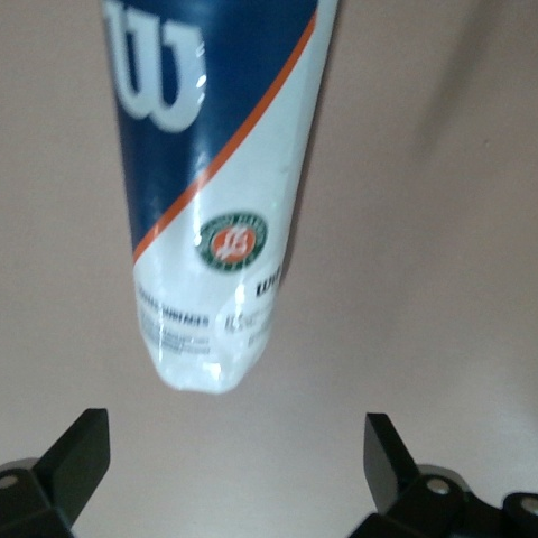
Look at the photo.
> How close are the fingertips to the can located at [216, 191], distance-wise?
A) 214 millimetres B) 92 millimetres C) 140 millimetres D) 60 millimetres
B) 92 millimetres
